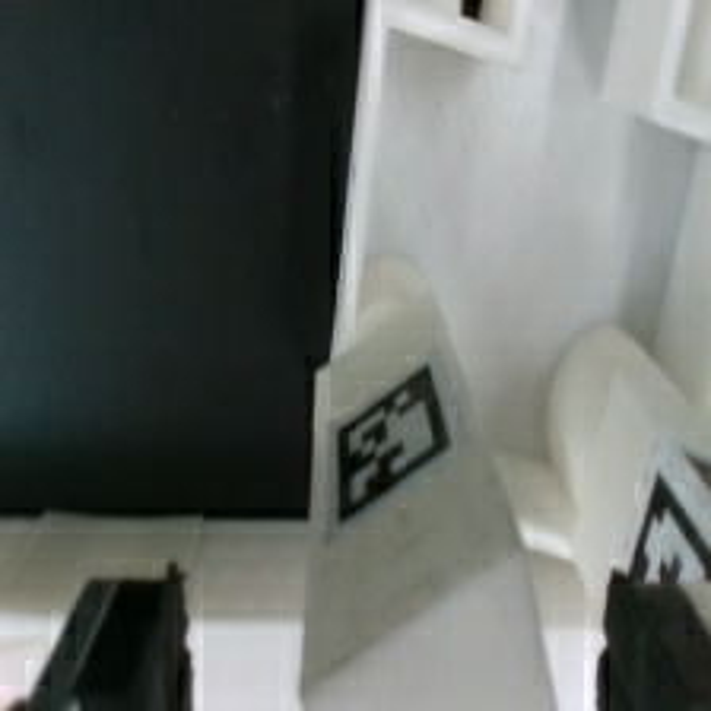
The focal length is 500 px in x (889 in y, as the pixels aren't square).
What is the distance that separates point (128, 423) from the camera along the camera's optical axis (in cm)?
15.3

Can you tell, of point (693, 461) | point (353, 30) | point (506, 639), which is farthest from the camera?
point (353, 30)

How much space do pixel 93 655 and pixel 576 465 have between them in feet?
0.396

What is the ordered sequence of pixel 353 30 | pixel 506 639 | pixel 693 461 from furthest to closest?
pixel 353 30, pixel 693 461, pixel 506 639

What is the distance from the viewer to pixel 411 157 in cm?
14.1

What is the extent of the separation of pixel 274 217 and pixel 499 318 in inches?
2.73

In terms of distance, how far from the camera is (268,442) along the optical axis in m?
0.157

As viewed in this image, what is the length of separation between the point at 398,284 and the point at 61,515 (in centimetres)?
11.3

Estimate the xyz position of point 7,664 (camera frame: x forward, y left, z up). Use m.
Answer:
(0.132, 0.093, -0.047)

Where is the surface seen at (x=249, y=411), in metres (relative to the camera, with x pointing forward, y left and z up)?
(0.155, 0.034, -0.011)

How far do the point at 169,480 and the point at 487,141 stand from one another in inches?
4.41

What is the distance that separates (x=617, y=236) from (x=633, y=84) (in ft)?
0.090

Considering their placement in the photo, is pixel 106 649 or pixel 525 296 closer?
pixel 106 649

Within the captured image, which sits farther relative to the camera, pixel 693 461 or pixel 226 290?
pixel 226 290

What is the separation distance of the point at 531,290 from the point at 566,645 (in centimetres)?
5.8

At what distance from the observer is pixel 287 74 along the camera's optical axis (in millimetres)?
136

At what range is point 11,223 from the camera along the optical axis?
0.460 feet

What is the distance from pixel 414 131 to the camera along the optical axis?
140 millimetres

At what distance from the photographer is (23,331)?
146 mm

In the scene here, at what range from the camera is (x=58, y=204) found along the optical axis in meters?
0.140

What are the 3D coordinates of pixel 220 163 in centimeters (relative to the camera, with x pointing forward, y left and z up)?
(14.0, 3.9, 2.9)

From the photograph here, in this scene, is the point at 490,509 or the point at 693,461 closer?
the point at 490,509

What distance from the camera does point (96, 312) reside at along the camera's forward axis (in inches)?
5.76
